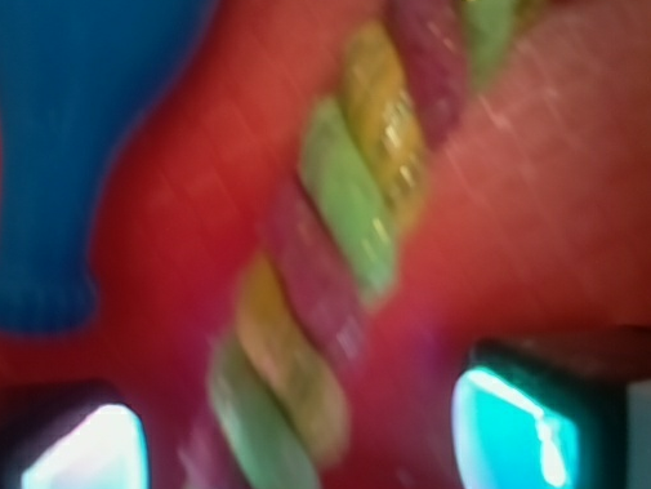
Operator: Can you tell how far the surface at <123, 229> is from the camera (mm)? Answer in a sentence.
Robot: The surface at <123, 229> sits about 69 mm away.
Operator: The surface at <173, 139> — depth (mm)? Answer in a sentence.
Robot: It's roughly 67 mm from the lens.
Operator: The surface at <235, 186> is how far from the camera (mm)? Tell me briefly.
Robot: 68 mm or so.
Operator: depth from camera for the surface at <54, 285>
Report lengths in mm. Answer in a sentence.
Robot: It's about 52 mm away.
